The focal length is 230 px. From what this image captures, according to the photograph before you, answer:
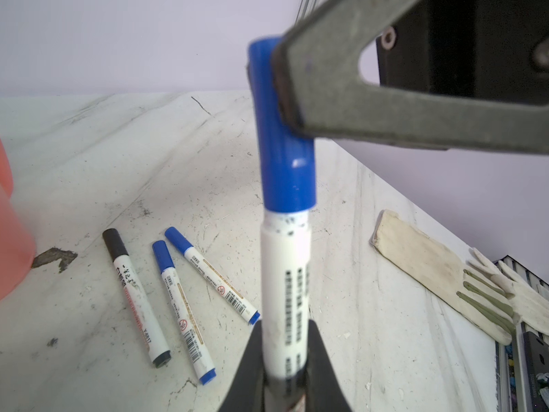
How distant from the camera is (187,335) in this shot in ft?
0.686

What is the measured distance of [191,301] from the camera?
241 millimetres

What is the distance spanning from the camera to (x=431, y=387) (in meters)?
0.257

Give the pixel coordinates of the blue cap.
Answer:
(286, 160)

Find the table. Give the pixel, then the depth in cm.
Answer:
[106, 142], 34.3 cm

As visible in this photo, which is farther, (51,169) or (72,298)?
(51,169)

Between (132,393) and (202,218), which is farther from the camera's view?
(202,218)

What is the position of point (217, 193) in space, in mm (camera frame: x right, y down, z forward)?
(-85, -18, 350)

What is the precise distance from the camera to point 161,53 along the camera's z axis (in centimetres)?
44.2

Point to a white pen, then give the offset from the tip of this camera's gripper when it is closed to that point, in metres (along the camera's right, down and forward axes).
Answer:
[286, 278], offset (-0.001, -0.032, -0.036)

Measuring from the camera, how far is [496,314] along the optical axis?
357 mm

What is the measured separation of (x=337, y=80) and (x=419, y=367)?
34.3 centimetres

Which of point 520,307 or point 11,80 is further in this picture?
point 520,307

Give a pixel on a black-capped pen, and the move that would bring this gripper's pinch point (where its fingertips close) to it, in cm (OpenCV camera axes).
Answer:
[134,296], offset (-12.9, 2.6, 12.1)

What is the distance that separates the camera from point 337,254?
1.134ft

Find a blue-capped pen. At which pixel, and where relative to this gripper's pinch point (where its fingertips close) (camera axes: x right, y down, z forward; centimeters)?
(182, 310), offset (-8.9, 4.0, 12.5)

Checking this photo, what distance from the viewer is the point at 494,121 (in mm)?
51

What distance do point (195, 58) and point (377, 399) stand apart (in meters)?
0.604

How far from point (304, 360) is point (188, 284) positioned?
0.213 metres

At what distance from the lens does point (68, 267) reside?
0.227 m

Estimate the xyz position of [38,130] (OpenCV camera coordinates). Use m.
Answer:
(-0.308, -0.093, 0.319)

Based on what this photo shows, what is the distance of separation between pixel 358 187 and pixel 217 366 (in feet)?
1.334
